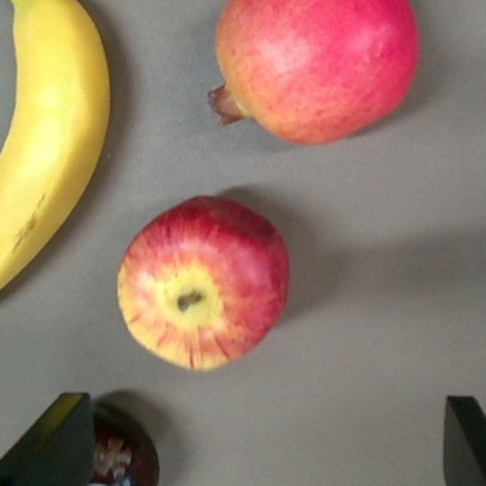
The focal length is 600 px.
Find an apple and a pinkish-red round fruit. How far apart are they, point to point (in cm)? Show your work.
Apple: at (202, 281), depth ≈ 23.4 cm
Pinkish-red round fruit: at (317, 34), depth ≈ 20.5 cm
Gap in the image plane ≈ 9.9 cm
Depth gap = 23.4 - 20.5 = 2.9 cm
Total distance = sqrt(gap in the image plane^2 + depth gap^2) = sqrt(9.9^2 + 2.9^2) = 10.3 cm
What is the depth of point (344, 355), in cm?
29.6
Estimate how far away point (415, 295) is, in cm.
28.8
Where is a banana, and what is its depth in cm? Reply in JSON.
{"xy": [39, 179], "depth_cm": 26.2}
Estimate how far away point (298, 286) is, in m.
0.294
